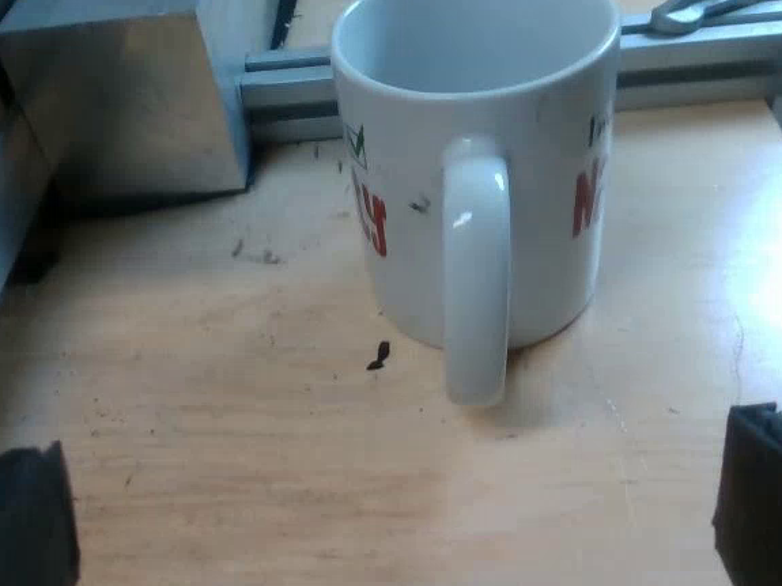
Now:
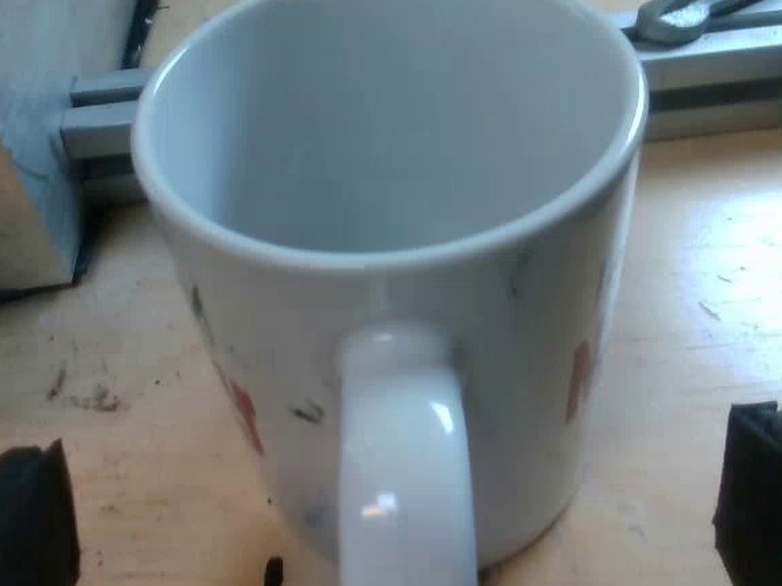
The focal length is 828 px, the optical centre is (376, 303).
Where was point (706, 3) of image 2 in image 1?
[702, 6]
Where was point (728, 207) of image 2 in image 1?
[714, 150]
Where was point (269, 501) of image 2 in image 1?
[380, 313]
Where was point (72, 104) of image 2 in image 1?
[246, 70]
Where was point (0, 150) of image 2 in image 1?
[215, 86]
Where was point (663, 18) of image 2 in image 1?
[668, 15]
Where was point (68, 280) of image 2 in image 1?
[242, 187]
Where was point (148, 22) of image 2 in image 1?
[287, 26]
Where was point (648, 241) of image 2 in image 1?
[652, 170]
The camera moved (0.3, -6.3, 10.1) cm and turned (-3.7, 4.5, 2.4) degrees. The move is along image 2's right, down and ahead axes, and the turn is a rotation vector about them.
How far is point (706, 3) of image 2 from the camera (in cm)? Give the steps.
In image 1: (702, 6)
Lens distortion: small
Without the rotation = (702, 6) rotated by (3.7, -4.5, -2.4) degrees = (623, -59)
Shift in x = 623 − 706 = -83 px
Pixels from centre = 623 − 376 = 247 px
Depth = (focal length × move right − pixels from centre × move ahead) / shift = (828 × 0.3 − 247 × 10.1) / (-83) = (248.4 − 2494.7) / (-83) = -2246.3 / (-83) = 27.1 cm
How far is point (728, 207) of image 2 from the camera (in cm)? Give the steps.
In image 1: (714, 150)
Lens distortion: small
Without the rotation = (714, 150) rotated by (3.7, -4.5, -2.4) degrees = (637, 87)
Shift in y = 87 − 207 = -120 px
Pixels from centre = 87 − 303 = -216 px
Depth = (focal length × move down − pixels from centre × move ahead) / shift = (828 × (-6.3) − (-216) × 10.1) / (-120) = (-5216.4 − (-2181.6)) / (-120) = -3034.8 / (-120) = 25.3 cm
